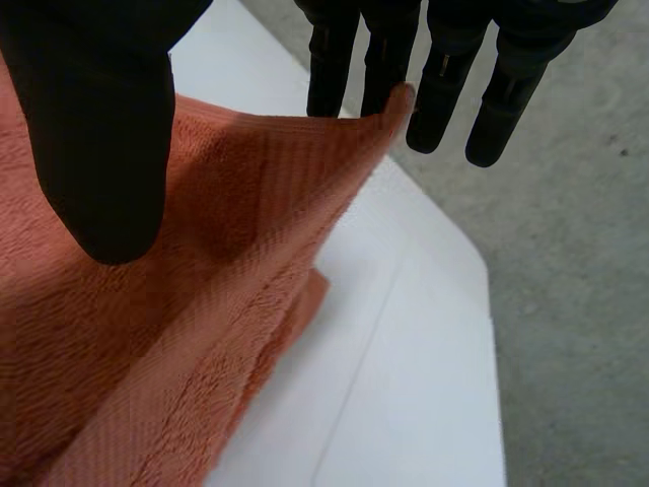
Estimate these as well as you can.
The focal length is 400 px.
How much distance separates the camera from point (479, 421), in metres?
The camera is 0.279m from point (479, 421).
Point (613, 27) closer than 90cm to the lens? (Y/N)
Y
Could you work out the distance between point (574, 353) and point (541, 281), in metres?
The distance is about 0.129m.
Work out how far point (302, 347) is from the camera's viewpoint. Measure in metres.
Close to 0.208m.
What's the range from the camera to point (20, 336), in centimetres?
It's 12.1cm away.
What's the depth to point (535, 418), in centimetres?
About 65.8cm from the camera.
